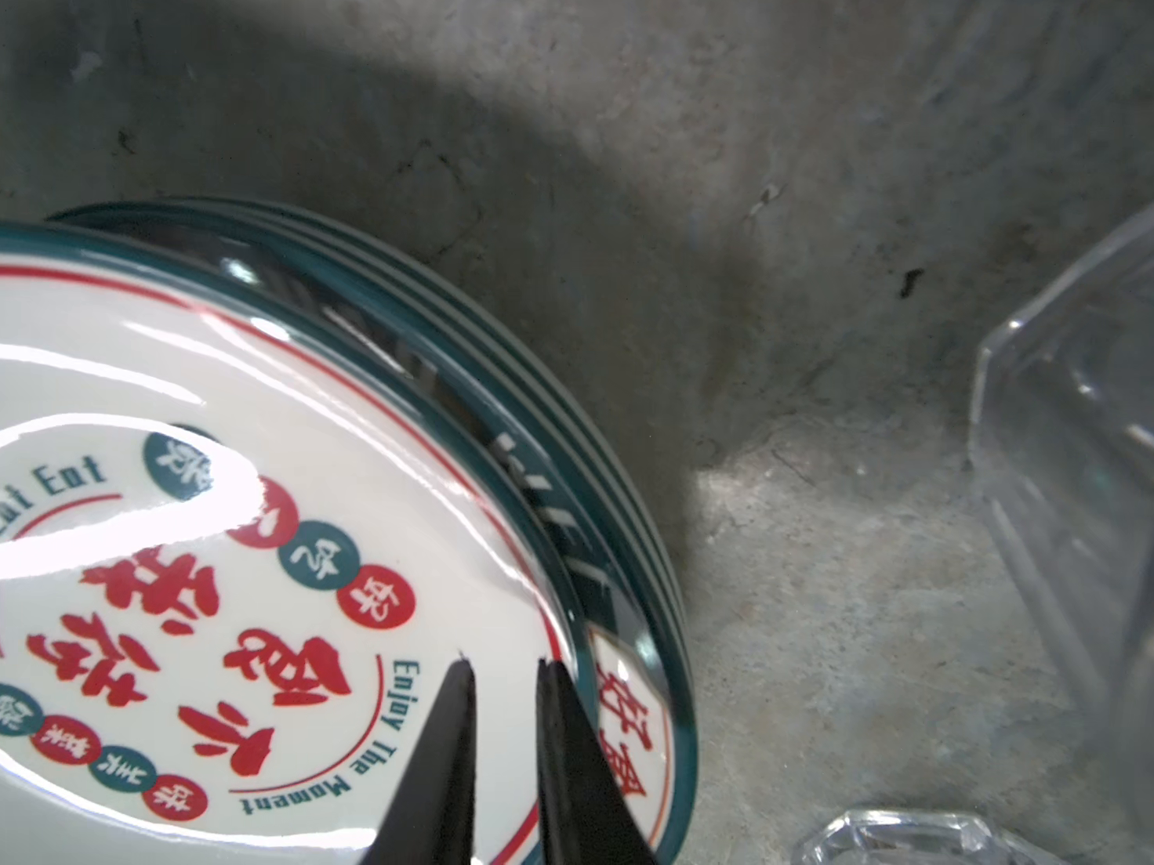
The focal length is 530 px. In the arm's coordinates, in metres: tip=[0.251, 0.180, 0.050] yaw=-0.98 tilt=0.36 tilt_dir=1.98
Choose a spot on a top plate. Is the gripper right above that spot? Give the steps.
Top plate: at (155, 556)
Spot straight below the gripper: (519, 634)
Gap right in the picture ~ -0.081 m
Gap up in the picture ~ 0.005 m
Picture right, in the arm's axes = (cos(yaw), sin(yaw)) = (cos(-0.98), sin(-0.98)) = (0.557, -0.830)
Picture up, in the arm's axes = (-sin(yaw), cos(yaw)) = (0.830, 0.557)
Move = gap right * picture right + gap up * picture up = -0.081 * (0.557, -0.830) + 0.005 * (0.830, 0.557) = (-0.041, 0.070) m
Goal = tip + move = (0.251, 0.180) + (-0.041, 0.070) = (0.210, 0.250) m
Distance to move = sqrt((-0.041)**2 + 0.070**2) = 0.081 m
Lined up (within 0.02 m)? 0.081 >= 0.02, so no
